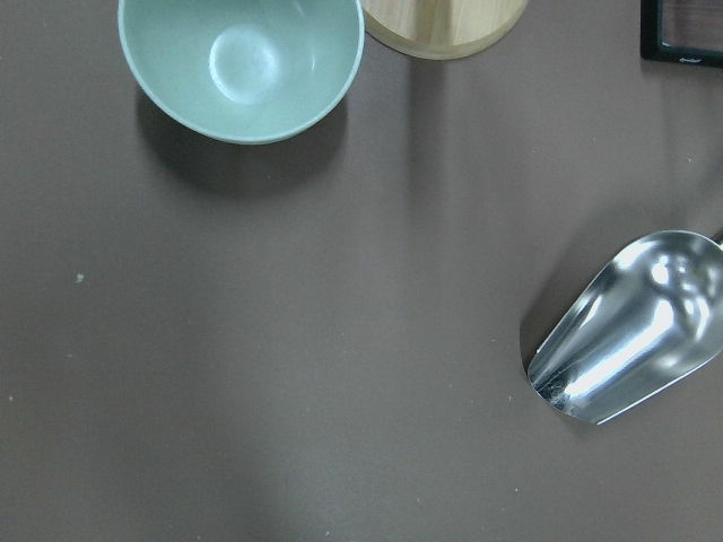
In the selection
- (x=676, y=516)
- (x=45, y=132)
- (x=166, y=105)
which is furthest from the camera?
(x=676, y=516)

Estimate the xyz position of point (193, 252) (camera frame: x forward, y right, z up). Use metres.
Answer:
(0.338, -0.109, 0.011)

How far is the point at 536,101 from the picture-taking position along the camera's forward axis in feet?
1.230

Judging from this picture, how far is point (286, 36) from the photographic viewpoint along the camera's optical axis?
0.338 metres

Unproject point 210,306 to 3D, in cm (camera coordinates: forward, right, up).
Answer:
(33.9, -9.9, -2.4)

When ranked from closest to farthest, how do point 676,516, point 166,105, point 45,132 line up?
1. point 166,105
2. point 45,132
3. point 676,516

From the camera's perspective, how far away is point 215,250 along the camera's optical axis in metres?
0.340

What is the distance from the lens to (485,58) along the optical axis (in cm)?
37.0

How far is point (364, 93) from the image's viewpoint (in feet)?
1.171

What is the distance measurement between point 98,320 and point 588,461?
0.346 m

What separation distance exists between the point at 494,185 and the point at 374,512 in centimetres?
23.8

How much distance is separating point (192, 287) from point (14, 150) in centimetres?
13.8

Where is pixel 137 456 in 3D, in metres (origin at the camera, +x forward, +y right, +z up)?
(0.330, -0.143, -0.119)

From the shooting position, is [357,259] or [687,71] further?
[687,71]

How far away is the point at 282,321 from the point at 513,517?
211 millimetres

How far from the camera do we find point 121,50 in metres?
0.335

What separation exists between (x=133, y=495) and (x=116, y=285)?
0.437 ft

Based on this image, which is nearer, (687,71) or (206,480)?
(206,480)

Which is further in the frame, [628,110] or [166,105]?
[628,110]

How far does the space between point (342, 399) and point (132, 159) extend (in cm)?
20.7

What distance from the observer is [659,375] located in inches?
14.19

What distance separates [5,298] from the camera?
1.054 feet

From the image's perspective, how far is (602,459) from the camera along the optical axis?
14.75 inches
